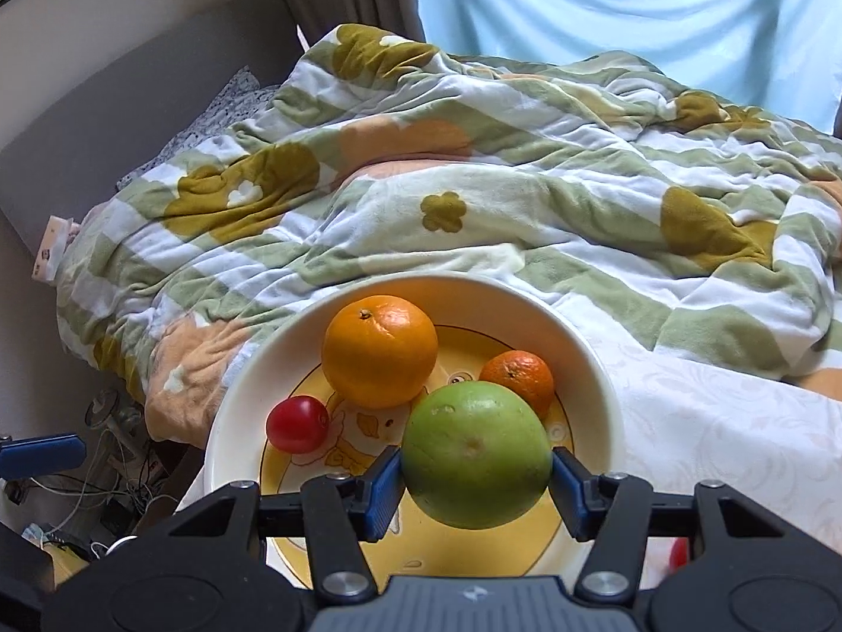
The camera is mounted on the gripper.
Prompt: What's smaller in real life, the big dimpled orange at column 380, row 351 or the glossy red tomato at column 297, row 425?
Response: the glossy red tomato

Prompt: The big dimpled orange at column 380, row 351 remains still. In the picture, must the large green fruit at column 475, row 455 travel down or up to get to it?
Response: up

Prompt: With respect to the bowl at column 599, row 396, is the big dimpled orange at column 380, row 351 on the right or the left as seen in the photo?
Response: left

Prompt: To reach the pale embossed cloth at column 765, row 449 in this image, which way should the big dimpled orange at column 380, row 351 go vertically?
Response: down

Prompt: To bring the bowl at column 599, row 396 to the glossy red tomato at column 297, row 425, is the motion to the right or to the left in the image?
Response: left

Prompt: Pretend the robot grabs the glossy red tomato at column 297, row 425 and brings it to the pale embossed cloth at column 765, row 449. Does the gripper carry it left or right in the frame?
Response: right

